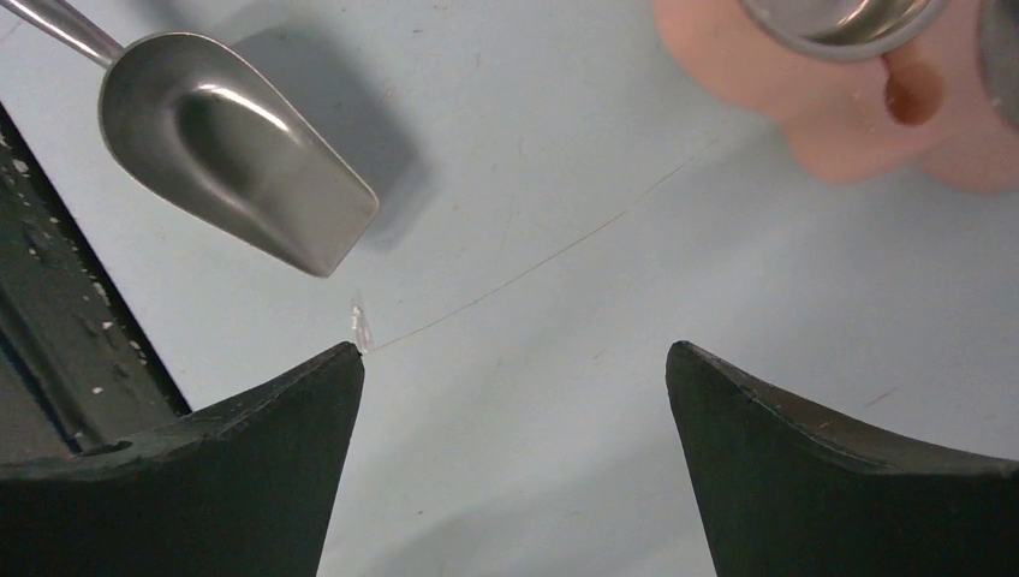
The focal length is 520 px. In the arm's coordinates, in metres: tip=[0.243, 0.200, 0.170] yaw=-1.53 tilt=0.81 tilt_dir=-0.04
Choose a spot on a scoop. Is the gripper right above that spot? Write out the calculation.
Scoop: pixel (210, 138)
Spot straight below the gripper: (490, 297)
Gap right in the picture ≈ -0.152 m
Gap up in the picture ≈ 0.091 m
Picture right, in the arm's axes = (cos(yaw), sin(yaw)) = (cos(-1.53), sin(-1.53)) = (0.041, -0.999)
Picture up, in the arm's axes = (-sin(yaw), cos(yaw)) = (0.999, 0.041)
Move = gap right × picture right + gap up × picture up = -0.152 × (0.041, -0.999) + 0.091 × (0.999, 0.041) = (0.085, 0.156) m
Target = tip + move = (0.243, 0.200) + (0.085, 0.156) = (0.328, 0.356) m
Distance to move = √(0.085² + 0.156²) = 0.178 m
Lined up (within 0.02 m)? 0.178 ≥ 0.02, so no
